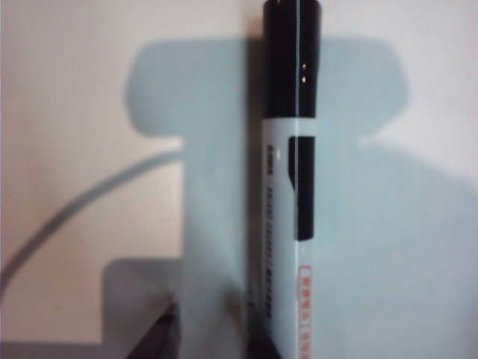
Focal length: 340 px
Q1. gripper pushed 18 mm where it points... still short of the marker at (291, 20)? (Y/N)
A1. Y

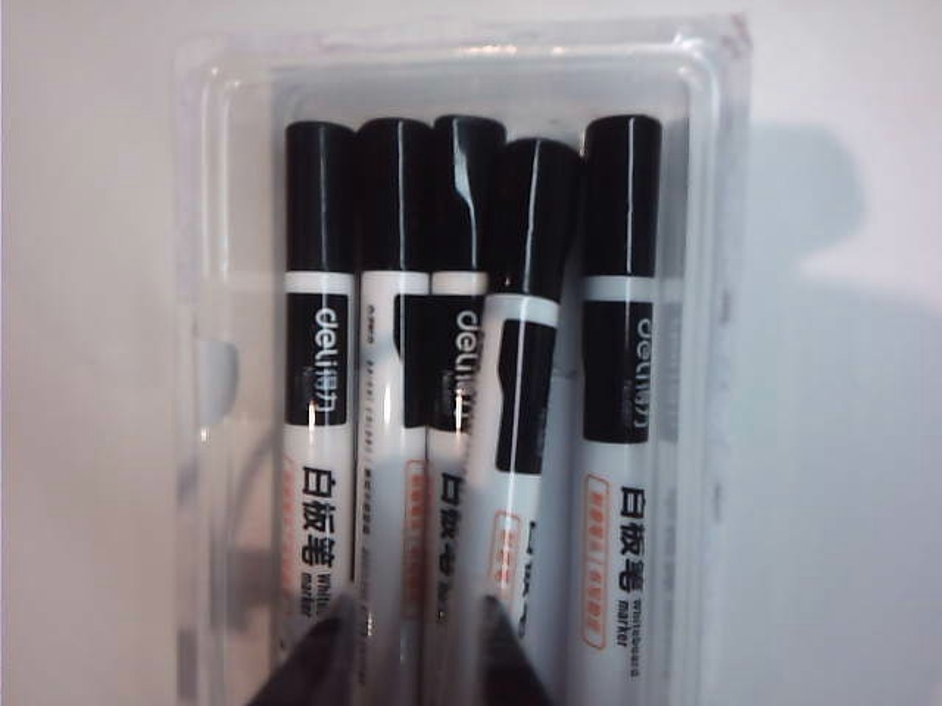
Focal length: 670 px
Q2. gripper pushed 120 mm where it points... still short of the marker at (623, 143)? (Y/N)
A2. N

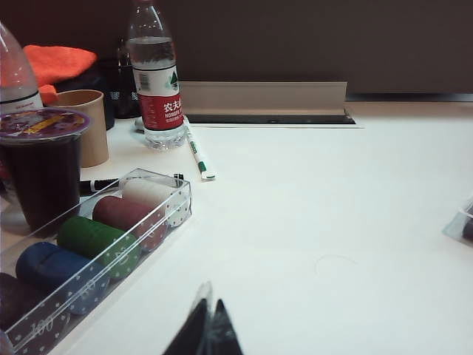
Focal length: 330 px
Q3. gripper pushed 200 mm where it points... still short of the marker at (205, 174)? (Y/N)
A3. Y

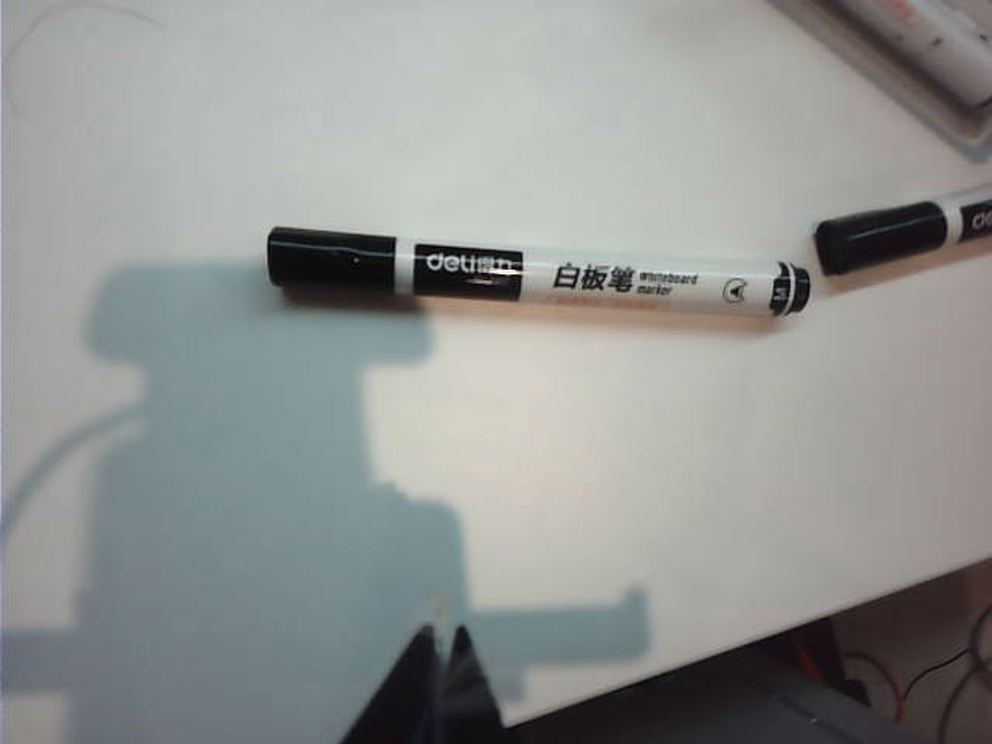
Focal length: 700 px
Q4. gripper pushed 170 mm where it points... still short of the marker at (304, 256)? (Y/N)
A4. N

